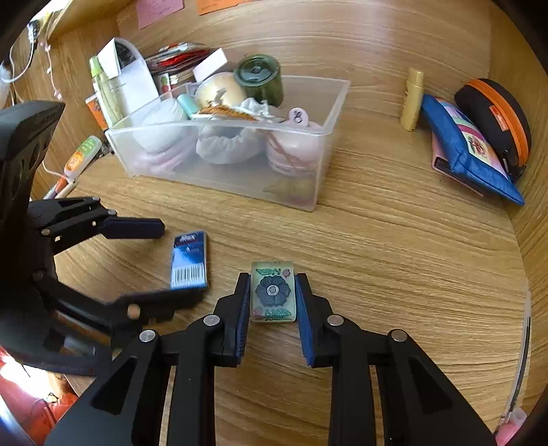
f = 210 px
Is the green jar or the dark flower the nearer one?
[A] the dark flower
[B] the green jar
[A] the dark flower
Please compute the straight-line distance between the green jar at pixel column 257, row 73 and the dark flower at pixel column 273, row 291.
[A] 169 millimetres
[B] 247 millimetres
[A] 169 millimetres
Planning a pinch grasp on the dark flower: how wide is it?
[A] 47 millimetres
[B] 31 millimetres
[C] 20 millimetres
[C] 20 millimetres
